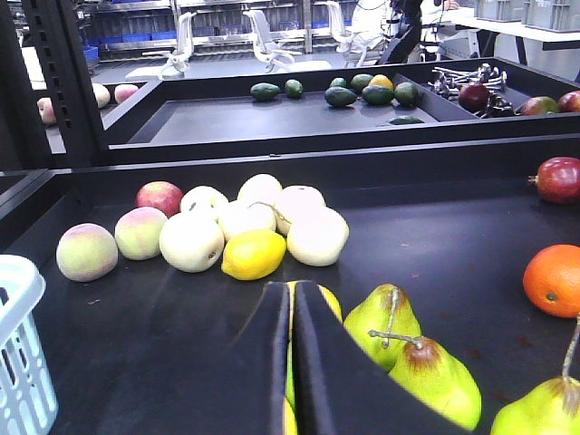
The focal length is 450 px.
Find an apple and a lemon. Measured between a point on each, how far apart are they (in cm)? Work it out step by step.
Apple: at (87, 254), depth ≈ 60.3 cm
Lemon: at (255, 253), depth ≈ 57.8 cm
Difference in the image plane ≈ 22.5 cm
Depth difference = 60.3 − 57.8 = 2.5 cm
Total distance = √(difference in the image plane² + depth difference²) = √(22.5² + 2.5²) = 22.6 cm
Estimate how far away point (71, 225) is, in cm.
78.1
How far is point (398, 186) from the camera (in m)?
0.846
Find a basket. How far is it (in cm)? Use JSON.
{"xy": [29, 405], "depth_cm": 37.0}
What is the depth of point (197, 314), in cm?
55.0
